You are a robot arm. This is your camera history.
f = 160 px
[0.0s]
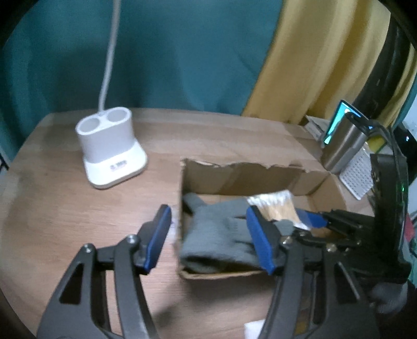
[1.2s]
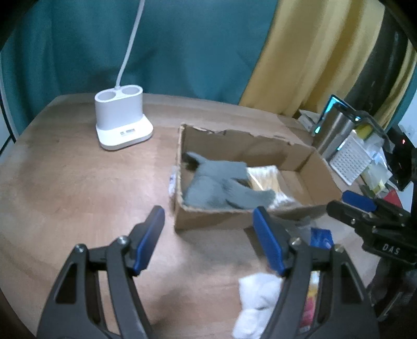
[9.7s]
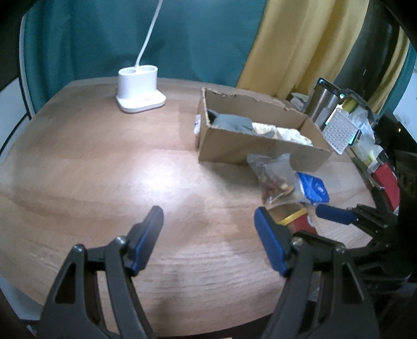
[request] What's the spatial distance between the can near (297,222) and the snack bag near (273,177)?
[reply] Somewhere around 7.3 centimetres.
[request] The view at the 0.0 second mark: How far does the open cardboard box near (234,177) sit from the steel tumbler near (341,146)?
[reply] roughly 31.0 centimetres
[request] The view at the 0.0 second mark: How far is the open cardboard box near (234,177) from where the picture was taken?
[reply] 20.0 centimetres, roughly.
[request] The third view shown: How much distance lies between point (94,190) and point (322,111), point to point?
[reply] About 56.6 centimetres apart.
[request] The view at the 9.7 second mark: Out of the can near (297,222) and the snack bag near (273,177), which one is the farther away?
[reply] The snack bag is more distant.
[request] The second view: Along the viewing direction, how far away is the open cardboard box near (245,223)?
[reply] Roughly 17.1 centimetres.
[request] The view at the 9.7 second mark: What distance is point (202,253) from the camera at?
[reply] The camera is 15.2 centimetres from point (202,253).
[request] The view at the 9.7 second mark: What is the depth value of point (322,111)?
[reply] I'd estimate 36.6 centimetres.
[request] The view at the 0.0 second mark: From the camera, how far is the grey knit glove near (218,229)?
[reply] Somewhere near 14.6 centimetres.
